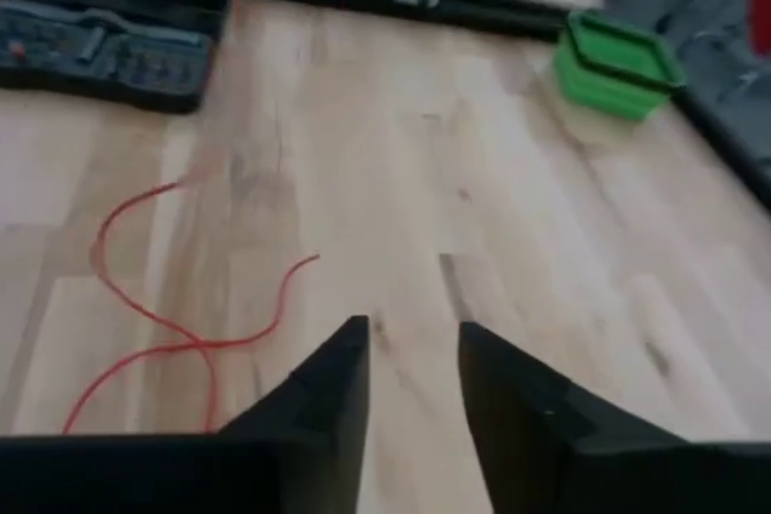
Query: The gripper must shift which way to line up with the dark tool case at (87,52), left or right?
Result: left
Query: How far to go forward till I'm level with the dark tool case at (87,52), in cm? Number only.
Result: 25.9
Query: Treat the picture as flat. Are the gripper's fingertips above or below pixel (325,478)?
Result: above
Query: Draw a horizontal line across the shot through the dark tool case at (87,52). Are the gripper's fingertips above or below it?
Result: below
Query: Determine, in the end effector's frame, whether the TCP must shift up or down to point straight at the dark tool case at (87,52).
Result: up
